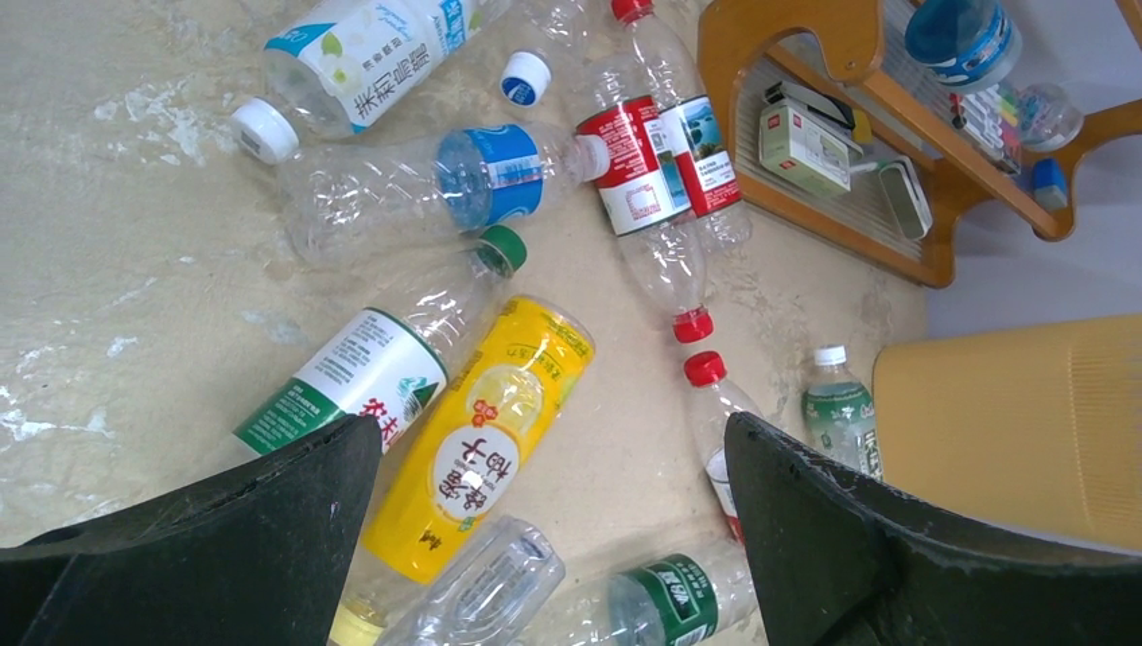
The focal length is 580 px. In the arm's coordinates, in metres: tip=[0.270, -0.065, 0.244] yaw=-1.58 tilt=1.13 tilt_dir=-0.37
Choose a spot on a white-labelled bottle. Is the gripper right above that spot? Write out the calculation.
White-labelled bottle: pixel (362, 47)
Going straight down, the gripper lands at: (320, 424)
Gap right in the picture ≈ -0.012 m (as if seen from straight overhead; perspective puts the point's pixel right of the landing spot)
Gap up in the picture ≈ 0.195 m
Picture right, in the arm's axes = (cos(yaw), sin(yaw)) = (cos(-1.58), sin(-1.58)) = (-0.009, -1.000)
Picture up, in the arm's axes = (-sin(yaw), cos(yaw)) = (1.000, -0.009)
Move = gap right · picture right + gap up · picture up = -0.012 · (-0.009, -1.000) + 0.195 · (1.000, -0.009) = (0.195, 0.010) m
New position = tip + move = (0.270, -0.065) + (0.195, 0.010) = (0.465, -0.055) m
Distance to move = √(0.195² + 0.010²) = 0.195 m
Lined up (within 0.02 m)? 0.195 ≥ 0.02, so no
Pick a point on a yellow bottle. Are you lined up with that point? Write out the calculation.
Yellow bottle: pixel (497, 409)
Going straight down, the gripper lands at: (320, 424)
Gap right in the picture ≈ 0.080 m
Gap up in the picture ≈ 0.010 m
Picture right, in the arm's axes = (cos(yaw), sin(yaw)) = (cos(-1.58), sin(-1.58)) = (-0.009, -1.000)
Picture up, in the arm's axes = (-sin(yaw), cos(yaw)) = (1.000, -0.009)
Move = gap right · picture right + gap up · picture up = 0.080 · (-0.009, -1.000) + 0.010 · (1.000, -0.009) = (0.009, -0.080) m
New position = tip + move = (0.270, -0.065) + (0.009, -0.080) = (0.279, -0.145) m
Distance to move = √(0.009² + (-0.080)²) = 0.081 m
Lined up (within 0.02 m)? 0.081 ≥ 0.02, so no
